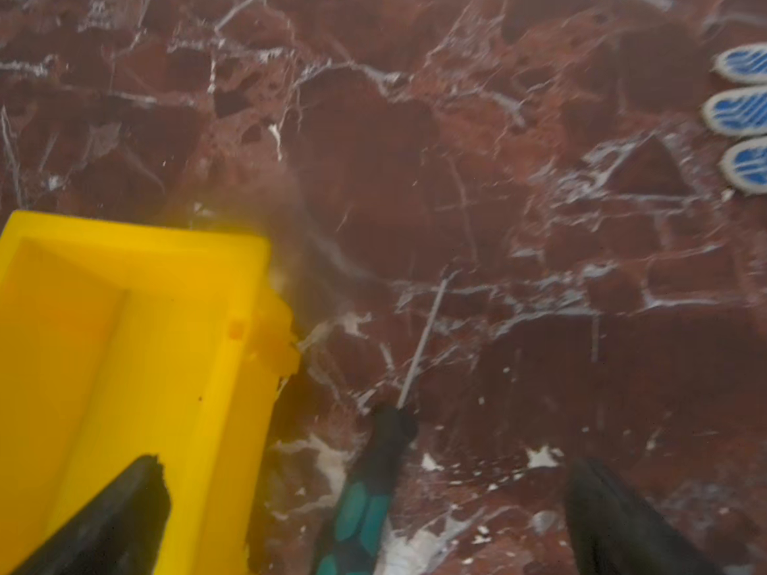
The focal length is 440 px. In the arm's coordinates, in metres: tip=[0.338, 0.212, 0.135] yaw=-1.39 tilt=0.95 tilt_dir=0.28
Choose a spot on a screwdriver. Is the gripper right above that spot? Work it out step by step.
Screwdriver: pixel (353, 522)
Where the gripper would land: (406, 473)
Gap right in the picture ≈ -0.020 m
Gap up in the picture ≈ -0.017 m
Picture right, in the arm's axes = (cos(yaw), sin(yaw)) = (cos(-1.39), sin(-1.39)) = (0.180, -0.984)
Picture up, in the arm's axes = (-sin(yaw), cos(yaw)) = (0.984, 0.180)
Move = gap right × picture right + gap up × picture up = -0.020 × (0.180, -0.984) + (-0.017) × (0.984, 0.180) = (-0.020, 0.017) m
Goal = tip + move = (0.338, 0.212) + (-0.020, 0.017) = (0.318, 0.229) m
Distance to move = √((-0.020)² + 0.017²) = 0.026 m
Lined up (within 0.02 m)? 0.026 ≥ 0.02, so no
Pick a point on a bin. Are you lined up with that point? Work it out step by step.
Bin: pixel (72, 393)
Where the gripper would land: (406, 473)
Gap right in the picture ≈ -0.170 m
Gap up in the picture ≈ 0.032 m
Picture right, in the arm's axes = (cos(yaw), sin(yaw)) = (cos(-1.39), sin(-1.39)) = (0.180, -0.984)
Picture up, in the arm's axes = (-sin(yaw), cos(yaw)) = (0.984, 0.180)
Move = gap right × picture right + gap up × picture up = -0.170 × (0.180, -0.984) + 0.032 × (0.984, 0.180) = (0.001, 0.173) m
Goal = tip + move = (0.338, 0.212) + (0.001, 0.173) = (0.339, 0.385) m
Distance to move = √(0.001² + 0.173²) = 0.173 m
Lined up (within 0.02 m)? 0.173 ≥ 0.02, so no
